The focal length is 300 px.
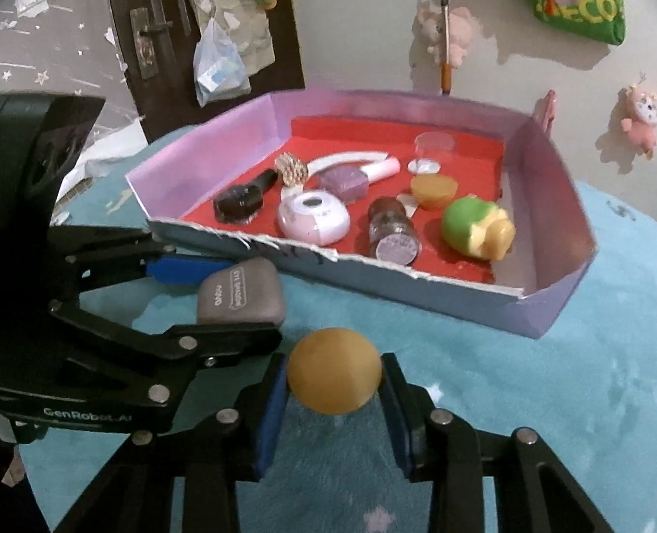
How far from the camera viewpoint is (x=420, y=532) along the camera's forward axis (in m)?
0.077

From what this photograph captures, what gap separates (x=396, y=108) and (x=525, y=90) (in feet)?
2.950

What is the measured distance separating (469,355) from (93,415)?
163 millimetres

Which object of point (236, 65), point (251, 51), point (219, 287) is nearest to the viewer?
point (219, 287)

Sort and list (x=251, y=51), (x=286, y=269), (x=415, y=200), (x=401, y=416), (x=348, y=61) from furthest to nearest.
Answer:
1. (x=348, y=61)
2. (x=251, y=51)
3. (x=415, y=200)
4. (x=286, y=269)
5. (x=401, y=416)

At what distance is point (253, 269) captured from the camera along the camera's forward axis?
15.9 cm

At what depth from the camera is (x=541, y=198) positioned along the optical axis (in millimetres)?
173

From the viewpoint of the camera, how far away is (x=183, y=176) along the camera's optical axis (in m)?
0.253

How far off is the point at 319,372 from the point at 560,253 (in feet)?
0.451

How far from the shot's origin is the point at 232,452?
0.063m

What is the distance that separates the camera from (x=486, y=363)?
12.8 centimetres

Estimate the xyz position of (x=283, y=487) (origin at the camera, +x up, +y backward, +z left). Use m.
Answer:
(-0.094, -0.100, 0.020)

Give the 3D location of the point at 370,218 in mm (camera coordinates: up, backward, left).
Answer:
(32, -192, -27)

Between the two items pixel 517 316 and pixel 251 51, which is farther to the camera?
pixel 251 51

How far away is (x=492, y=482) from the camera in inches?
3.33

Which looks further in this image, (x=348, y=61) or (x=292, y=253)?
(x=348, y=61)

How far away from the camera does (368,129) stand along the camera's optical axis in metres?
0.306

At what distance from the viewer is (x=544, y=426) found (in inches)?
3.81

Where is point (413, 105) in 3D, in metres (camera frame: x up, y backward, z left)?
(0.172, -0.270, -0.089)

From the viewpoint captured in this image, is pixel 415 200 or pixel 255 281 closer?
pixel 255 281

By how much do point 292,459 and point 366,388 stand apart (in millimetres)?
50

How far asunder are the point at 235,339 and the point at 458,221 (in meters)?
0.139

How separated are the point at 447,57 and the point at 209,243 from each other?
986 millimetres
